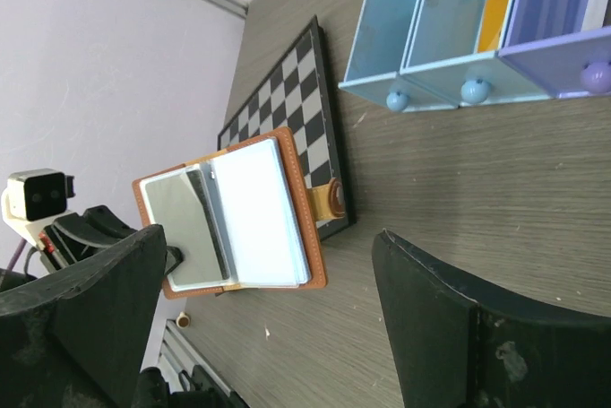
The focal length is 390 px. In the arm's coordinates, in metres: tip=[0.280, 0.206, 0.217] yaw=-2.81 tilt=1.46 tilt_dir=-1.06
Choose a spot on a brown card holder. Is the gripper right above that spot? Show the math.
Brown card holder: at (320, 197)
Where the gripper would land: (542, 299)
Error right in the image ≈ -0.053 m
Error up in the image ≈ 0.058 m
Image right, in the arm's axes = (cos(yaw), sin(yaw)) = (cos(-2.81), sin(-2.81)) = (-0.946, -0.326)
Image up, in the arm's axes = (-sin(yaw), cos(yaw)) = (0.326, -0.946)
Move = error right × image right + error up × image up = -0.053 × (-0.946, -0.326) + 0.058 × (0.326, -0.946) = (0.069, -0.038) m
Goal = tip + move = (0.280, 0.206) + (0.069, -0.038) = (0.349, 0.168) m
Distance to move = √(0.069² + (-0.038)²) = 0.079 m
Lined up (within 0.02 m)? 0.079 ≥ 0.02, so no
